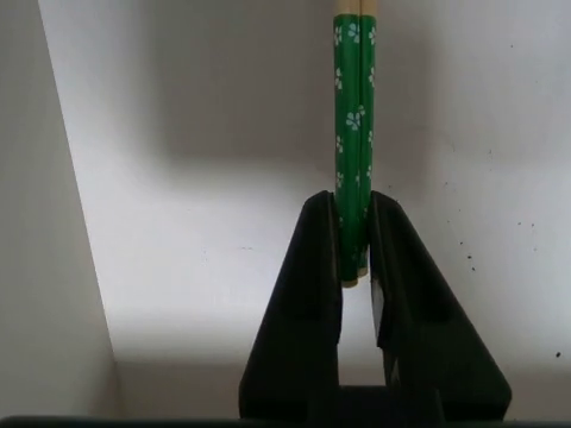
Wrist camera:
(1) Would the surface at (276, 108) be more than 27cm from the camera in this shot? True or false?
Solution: False.
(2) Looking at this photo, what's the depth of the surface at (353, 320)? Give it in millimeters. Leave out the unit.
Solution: 162
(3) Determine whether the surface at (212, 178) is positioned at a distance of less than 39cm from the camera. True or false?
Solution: True.
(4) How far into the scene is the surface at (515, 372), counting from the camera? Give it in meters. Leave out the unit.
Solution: 0.182
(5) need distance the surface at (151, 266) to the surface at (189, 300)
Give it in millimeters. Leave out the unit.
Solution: 22
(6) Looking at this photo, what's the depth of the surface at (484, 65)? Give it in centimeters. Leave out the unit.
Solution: 13.8
